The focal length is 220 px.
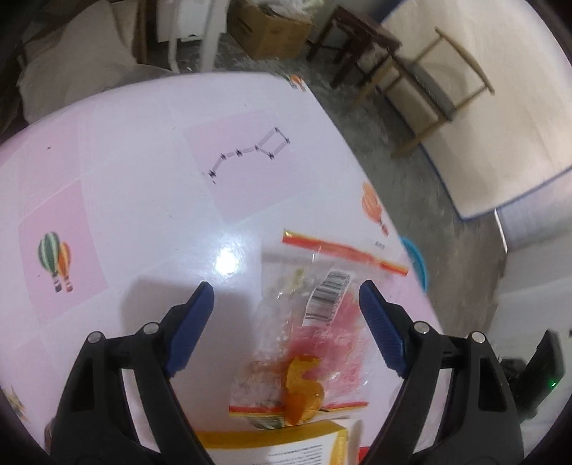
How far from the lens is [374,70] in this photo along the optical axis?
1.008 metres

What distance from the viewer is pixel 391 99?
1.186 metres

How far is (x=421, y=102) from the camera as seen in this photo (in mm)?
1034

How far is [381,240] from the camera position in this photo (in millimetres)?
206

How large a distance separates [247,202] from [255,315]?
8.4cm

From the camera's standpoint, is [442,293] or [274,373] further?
[442,293]

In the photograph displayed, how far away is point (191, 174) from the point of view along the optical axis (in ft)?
0.513

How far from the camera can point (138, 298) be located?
0.390 ft

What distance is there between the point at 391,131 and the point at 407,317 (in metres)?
1.334

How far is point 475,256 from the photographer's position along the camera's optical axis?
3.905 feet

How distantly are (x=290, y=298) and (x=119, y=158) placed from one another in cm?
18.0

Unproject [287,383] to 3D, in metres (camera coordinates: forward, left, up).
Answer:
(0.126, 0.000, -0.108)

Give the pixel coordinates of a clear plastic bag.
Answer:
(310,322)

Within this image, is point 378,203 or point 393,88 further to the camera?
point 393,88

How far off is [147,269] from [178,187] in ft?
0.212

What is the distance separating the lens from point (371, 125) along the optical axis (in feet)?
3.455

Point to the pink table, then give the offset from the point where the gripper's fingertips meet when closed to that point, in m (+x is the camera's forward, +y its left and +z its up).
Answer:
(124, 179), offset (0.004, 0.127, 0.073)

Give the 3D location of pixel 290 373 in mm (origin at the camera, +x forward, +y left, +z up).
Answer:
(130, -2, -102)

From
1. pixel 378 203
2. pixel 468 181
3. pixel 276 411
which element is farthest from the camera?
pixel 468 181
